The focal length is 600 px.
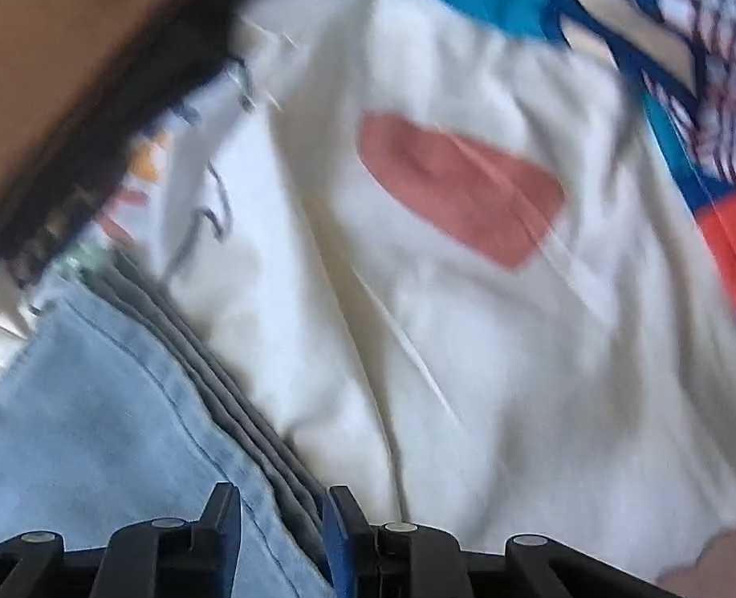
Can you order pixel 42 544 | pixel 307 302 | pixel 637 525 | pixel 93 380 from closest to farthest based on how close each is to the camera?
pixel 42 544, pixel 637 525, pixel 307 302, pixel 93 380

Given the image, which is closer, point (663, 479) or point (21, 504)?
point (663, 479)

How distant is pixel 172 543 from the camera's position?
84 mm

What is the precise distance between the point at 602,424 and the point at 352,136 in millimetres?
159

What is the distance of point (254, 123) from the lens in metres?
0.255

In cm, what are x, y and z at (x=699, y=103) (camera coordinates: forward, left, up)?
(19.8, -13.2, 7.9)

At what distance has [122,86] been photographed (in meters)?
0.290

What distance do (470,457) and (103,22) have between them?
28.1 centimetres

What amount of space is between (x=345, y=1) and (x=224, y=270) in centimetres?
15.1

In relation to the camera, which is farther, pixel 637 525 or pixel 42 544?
pixel 637 525

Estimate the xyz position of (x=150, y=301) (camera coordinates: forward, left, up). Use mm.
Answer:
(275, 106, 0)

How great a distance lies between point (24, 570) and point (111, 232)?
25.8cm

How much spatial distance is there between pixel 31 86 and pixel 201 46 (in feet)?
0.318

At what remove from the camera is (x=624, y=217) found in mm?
215

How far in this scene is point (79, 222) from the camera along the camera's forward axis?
30.1cm

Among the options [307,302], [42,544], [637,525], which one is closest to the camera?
[42,544]

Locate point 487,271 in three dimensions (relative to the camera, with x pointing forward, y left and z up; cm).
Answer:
(23.2, -4.8, 1.1)

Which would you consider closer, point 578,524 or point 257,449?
point 578,524

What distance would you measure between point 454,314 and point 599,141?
3.68 inches

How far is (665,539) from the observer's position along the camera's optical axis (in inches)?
7.11

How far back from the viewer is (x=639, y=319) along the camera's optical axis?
0.205m

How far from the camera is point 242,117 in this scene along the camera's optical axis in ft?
0.964

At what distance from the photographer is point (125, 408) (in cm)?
26.6
